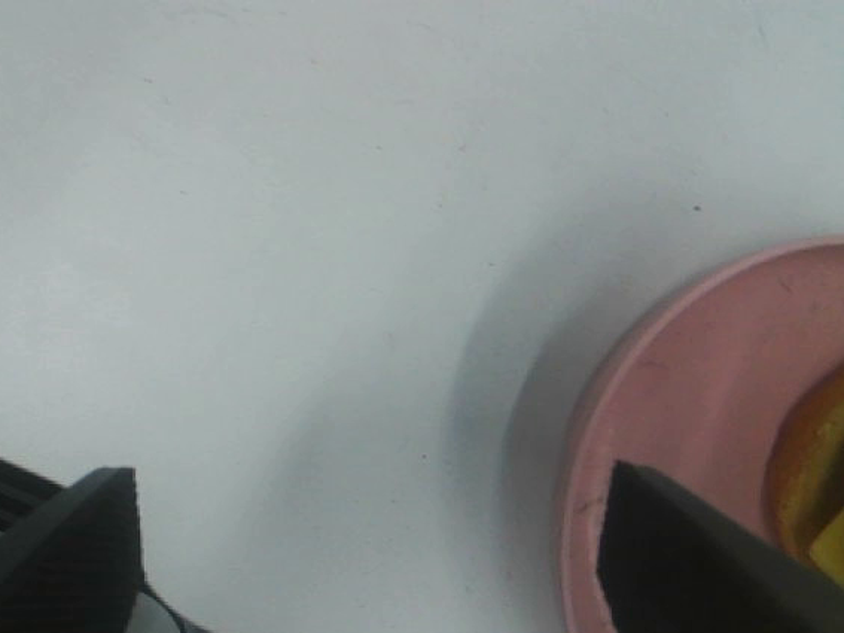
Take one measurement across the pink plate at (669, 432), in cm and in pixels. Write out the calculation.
True size ≈ 7.7 cm
Edges: (577, 412), (763, 493)
Size in the image = √((763 - 577)² + (493 - 412)²) = 203 px
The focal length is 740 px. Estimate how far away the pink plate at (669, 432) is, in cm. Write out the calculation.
Distance = focal length × true size / size in the image = 740 × 7.7 / 203 = 28.1 cm
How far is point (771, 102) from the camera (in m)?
0.284
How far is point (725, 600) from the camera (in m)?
0.086
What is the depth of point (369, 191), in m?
0.260
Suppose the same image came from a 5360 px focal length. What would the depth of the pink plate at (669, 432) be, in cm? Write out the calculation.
Distance = focal length × true size / size in the image = 5360 × 7.7 / 203 = 203.3 cm
